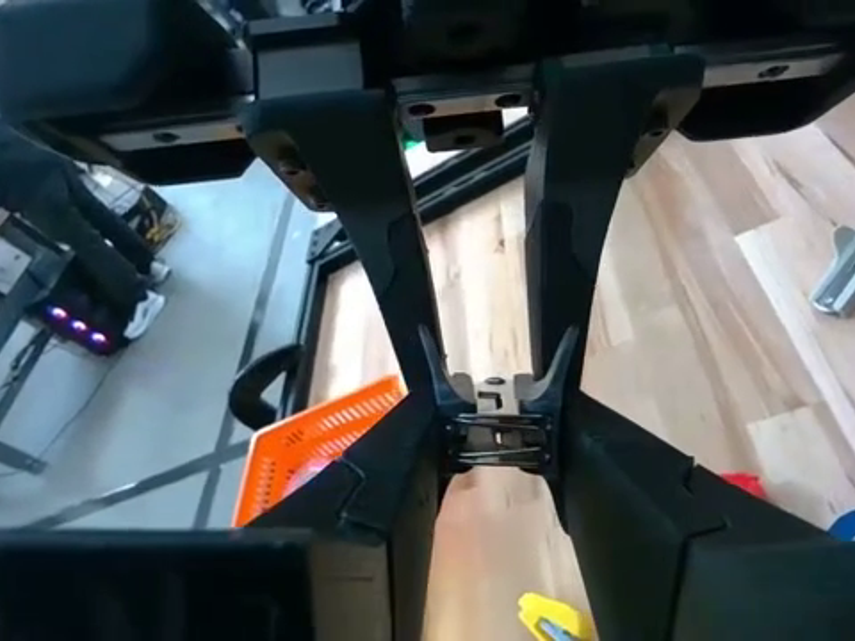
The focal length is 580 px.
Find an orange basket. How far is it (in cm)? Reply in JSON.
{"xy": [293, 447], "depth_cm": 50.1}
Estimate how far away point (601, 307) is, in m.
0.452
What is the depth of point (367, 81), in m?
0.114
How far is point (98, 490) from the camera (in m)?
2.477
